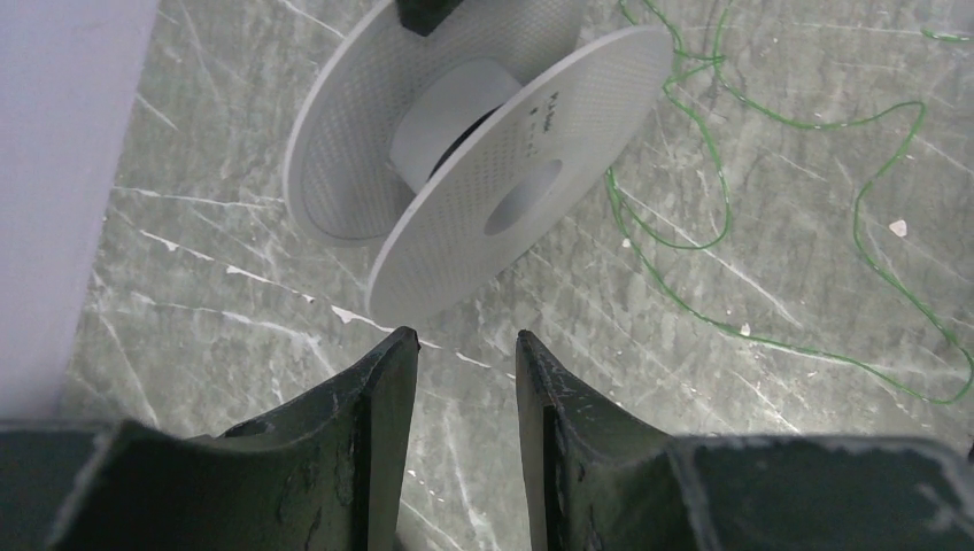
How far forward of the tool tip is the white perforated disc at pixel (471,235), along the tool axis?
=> 87 millimeters
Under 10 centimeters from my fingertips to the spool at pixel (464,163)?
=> yes
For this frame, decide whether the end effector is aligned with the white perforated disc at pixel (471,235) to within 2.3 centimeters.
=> no
